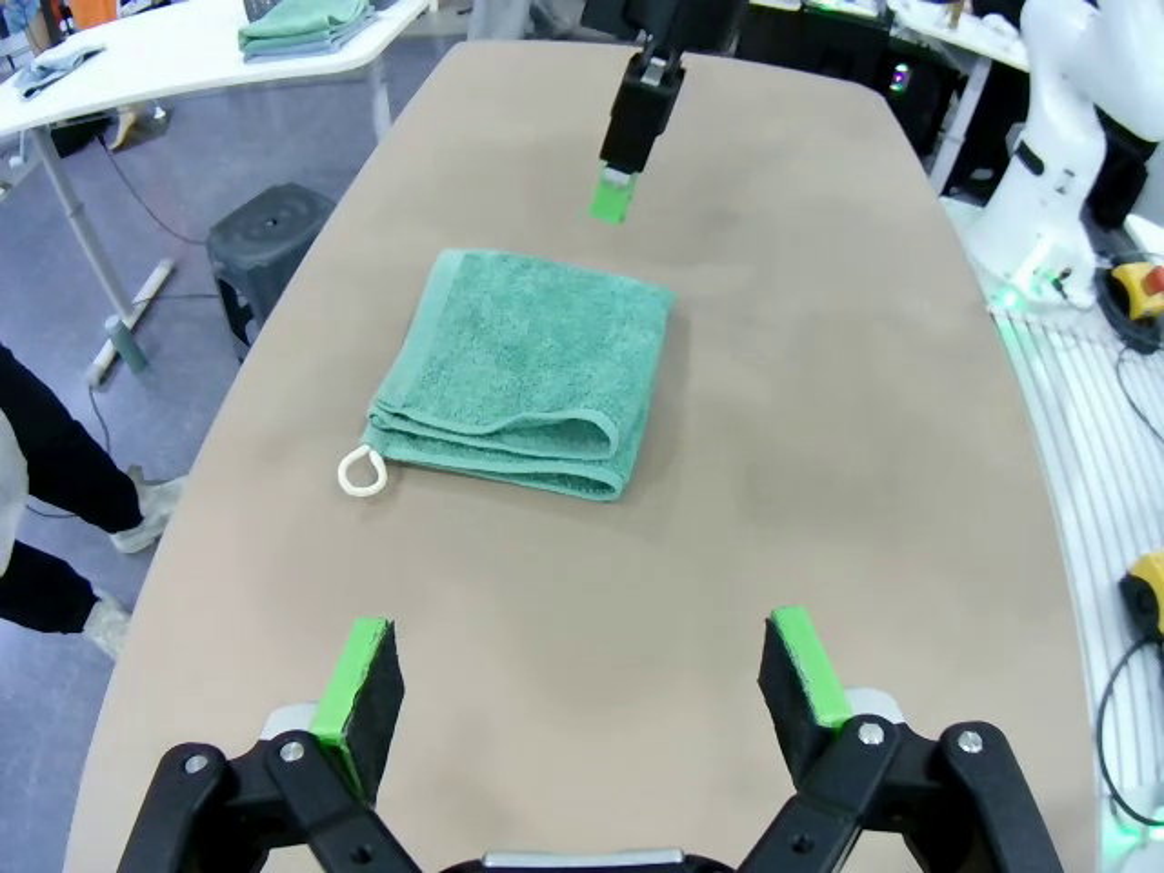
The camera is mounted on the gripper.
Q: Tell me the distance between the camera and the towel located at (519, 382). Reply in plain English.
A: The towel located at (519, 382) sits about 16.5 inches away.
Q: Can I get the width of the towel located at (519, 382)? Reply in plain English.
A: Looks like 6.8 inches.
